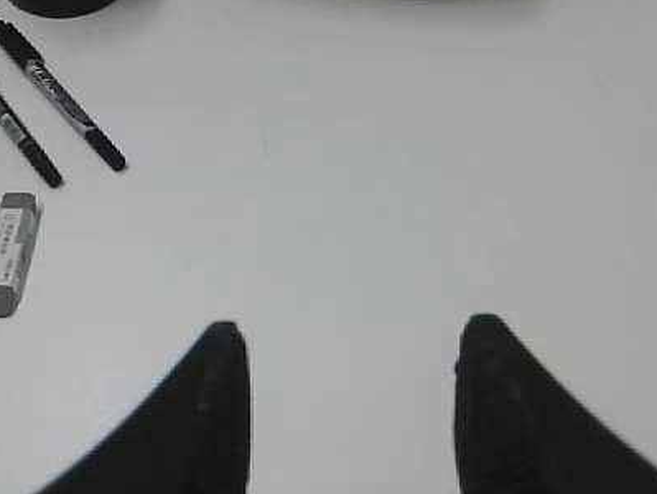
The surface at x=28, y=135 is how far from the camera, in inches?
16.5 in.
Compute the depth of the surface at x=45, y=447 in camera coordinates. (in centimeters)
33.6 cm.
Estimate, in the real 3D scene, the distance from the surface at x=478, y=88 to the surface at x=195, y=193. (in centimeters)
17.3 cm.
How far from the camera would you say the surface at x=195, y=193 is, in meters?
0.409 m.
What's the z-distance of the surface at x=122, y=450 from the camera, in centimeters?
8.4 cm.
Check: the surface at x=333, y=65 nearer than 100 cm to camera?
Yes.
